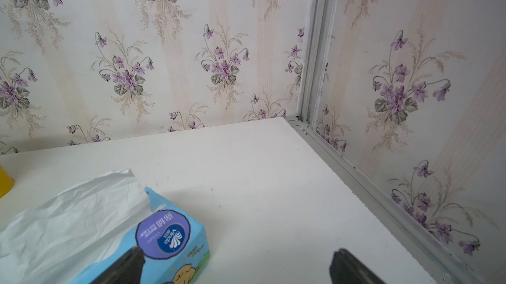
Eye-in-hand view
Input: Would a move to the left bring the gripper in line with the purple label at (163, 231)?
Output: Yes.
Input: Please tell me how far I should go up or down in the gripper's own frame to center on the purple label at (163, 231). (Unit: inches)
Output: Down 2.1 in.
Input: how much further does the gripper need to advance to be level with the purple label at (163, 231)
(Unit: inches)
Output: Roughly 2.5 in.
